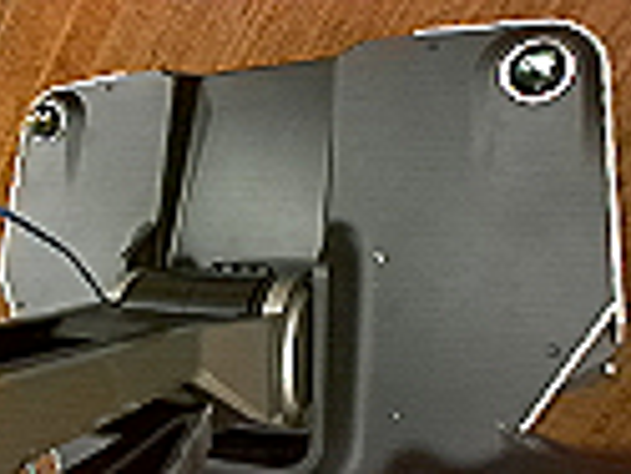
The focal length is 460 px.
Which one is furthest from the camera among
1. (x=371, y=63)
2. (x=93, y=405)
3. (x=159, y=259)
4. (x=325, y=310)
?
(x=159, y=259)

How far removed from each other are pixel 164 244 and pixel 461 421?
0.344 metres

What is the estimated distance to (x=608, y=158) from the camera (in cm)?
38.3

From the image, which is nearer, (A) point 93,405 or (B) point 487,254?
(A) point 93,405

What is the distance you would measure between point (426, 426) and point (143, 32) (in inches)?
31.55

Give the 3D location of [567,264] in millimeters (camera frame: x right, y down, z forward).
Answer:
(205, 23, 388)

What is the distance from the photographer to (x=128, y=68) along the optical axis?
0.825m

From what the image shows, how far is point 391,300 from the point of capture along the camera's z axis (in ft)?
1.329

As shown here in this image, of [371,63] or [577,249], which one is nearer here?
[577,249]

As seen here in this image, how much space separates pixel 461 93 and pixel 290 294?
240 mm

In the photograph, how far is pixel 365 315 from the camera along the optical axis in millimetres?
405

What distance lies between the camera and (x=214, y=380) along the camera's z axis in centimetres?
27.6

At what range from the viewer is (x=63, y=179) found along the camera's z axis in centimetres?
53.5

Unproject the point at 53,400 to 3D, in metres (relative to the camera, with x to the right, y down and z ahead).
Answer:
(-0.099, 0.062, 0.166)

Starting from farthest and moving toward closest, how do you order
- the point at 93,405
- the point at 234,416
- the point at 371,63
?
the point at 371,63 → the point at 234,416 → the point at 93,405

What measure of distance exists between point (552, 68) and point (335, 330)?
288 mm

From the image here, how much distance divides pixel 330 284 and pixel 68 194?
34.7 centimetres

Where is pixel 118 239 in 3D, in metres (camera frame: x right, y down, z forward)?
(-0.224, 0.003, 0.504)

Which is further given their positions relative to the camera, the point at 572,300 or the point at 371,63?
the point at 371,63

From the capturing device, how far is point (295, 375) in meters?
0.341

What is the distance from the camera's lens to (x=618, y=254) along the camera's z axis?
0.374 metres

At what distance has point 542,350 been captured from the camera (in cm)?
38.2

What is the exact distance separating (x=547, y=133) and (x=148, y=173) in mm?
399
